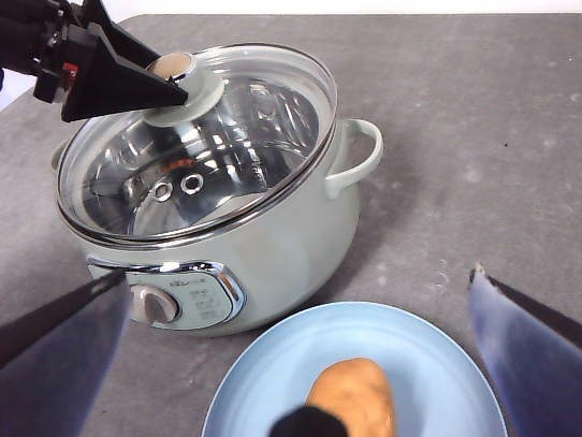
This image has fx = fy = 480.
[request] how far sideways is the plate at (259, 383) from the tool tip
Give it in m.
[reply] 0.031 m left
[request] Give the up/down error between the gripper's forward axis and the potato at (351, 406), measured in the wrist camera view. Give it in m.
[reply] 0.158 m down
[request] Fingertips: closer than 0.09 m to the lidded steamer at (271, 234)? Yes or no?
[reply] no
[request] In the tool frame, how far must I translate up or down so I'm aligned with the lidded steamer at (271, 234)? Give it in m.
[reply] 0.081 m down
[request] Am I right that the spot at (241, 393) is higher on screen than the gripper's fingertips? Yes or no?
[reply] no
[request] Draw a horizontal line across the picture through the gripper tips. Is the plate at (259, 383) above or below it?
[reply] below
